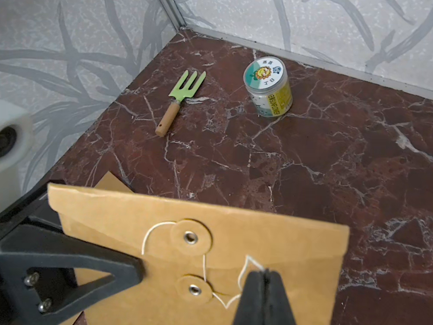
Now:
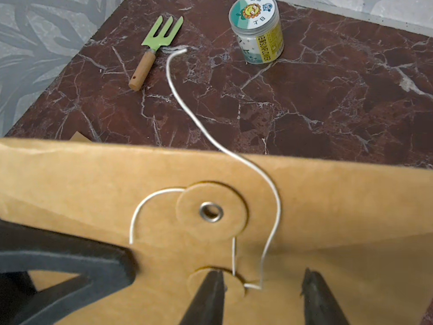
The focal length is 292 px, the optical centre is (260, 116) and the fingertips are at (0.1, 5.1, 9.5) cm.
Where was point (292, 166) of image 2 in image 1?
[237, 213]
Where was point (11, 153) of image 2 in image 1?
[80, 195]
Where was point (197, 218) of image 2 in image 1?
[182, 241]
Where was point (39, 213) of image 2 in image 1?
[89, 231]
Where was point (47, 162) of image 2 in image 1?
[99, 202]
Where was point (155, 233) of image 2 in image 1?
[157, 249]
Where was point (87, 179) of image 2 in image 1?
[120, 213]
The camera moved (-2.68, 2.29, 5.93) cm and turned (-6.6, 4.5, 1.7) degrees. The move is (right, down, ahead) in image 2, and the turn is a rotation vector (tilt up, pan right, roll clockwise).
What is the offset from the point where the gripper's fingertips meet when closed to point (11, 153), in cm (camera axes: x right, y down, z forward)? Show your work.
Same point in image 1: (80, 195)
Lens distortion: small
Corrected for the turn = (80, 195) rotated by (6.6, -4.5, -1.7) degrees = (54, 169)
Parallax in x = 54 - 11 = 43 px
Pixels from centre = 54 - 260 = -206 px
Depth = (focal length * move right - pixels from centre * move ahead) / parallax = (292 * (-2.68) - (-206) * 5.93) / 43 = (-782.56 - (-1221.58)) / 43 = 439.02 / 43 = 10.2 cm
Right of the camera = (x - centre x) * depth / focal length = (11 - 260) * 10.2 / 292 = -8.7 cm
Down from the camera = (y - centre y) * depth / focal length = (153 - 116) * 10.2 / 292 = 1.3 cm
From the fingertips = (right, down, depth) - fingertips = (-8.7, 1.3, 10.2) - (0.1, 5.1, 9.5) = (-8.8, -3.8, 0.7) cm
Would the fingertips close on that exact spot? no
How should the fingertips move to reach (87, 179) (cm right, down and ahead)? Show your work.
Same point in image 1: (120, 213)
Lens distortion: small, but non-square pixels can throw off triangulation
Estimated depth: about 9.8 cm
Right of the camera = (x - centre x) * depth / focal length = (87 - 260) * 9.8 / 292 = -5.8 cm
Down from the camera = (y - centre y) * depth / focal length = (179 - 116) * 9.8 / 292 = 2.1 cm
From the fingertips = (right, down, depth) - fingertips = (-5.8, 2.1, 9.8) - (0.1, 5.1, 9.5) = (-5.9, -3.0, 0.3) cm
Would the fingertips close on that exact spot? no
